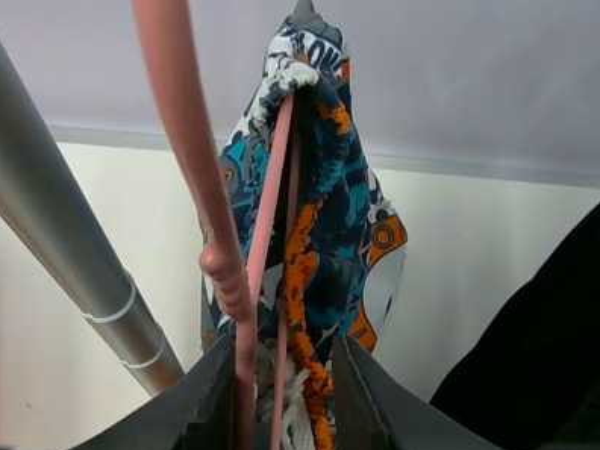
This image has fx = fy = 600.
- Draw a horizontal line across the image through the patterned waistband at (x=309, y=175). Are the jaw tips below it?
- Yes.
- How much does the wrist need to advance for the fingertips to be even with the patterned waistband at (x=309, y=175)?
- Estimated 45 millimetres.
